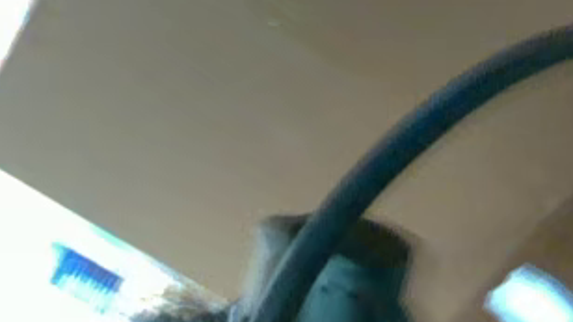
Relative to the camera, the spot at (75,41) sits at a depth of 28.7 inches.
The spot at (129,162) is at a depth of 31.4 inches.
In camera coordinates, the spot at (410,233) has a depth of 34.3 inches.
